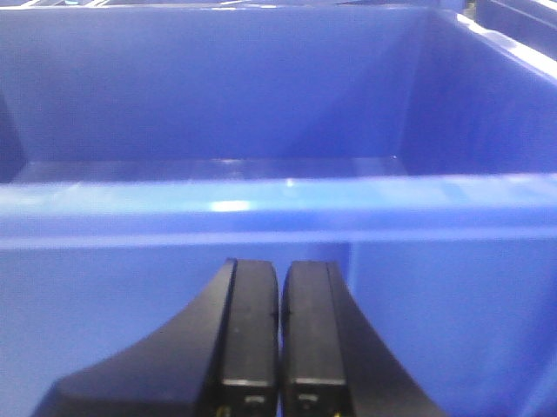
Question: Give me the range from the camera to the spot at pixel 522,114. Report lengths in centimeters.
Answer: 27.0 centimeters.

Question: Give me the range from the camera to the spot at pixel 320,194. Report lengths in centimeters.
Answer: 14.3 centimeters.

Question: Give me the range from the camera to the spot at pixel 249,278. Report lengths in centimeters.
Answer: 10.9 centimeters.

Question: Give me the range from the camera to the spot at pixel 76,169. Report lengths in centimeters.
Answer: 47.1 centimeters.

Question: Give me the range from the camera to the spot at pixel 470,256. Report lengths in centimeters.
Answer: 17.0 centimeters.

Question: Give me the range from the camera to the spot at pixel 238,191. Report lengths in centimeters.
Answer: 14.3 centimeters.

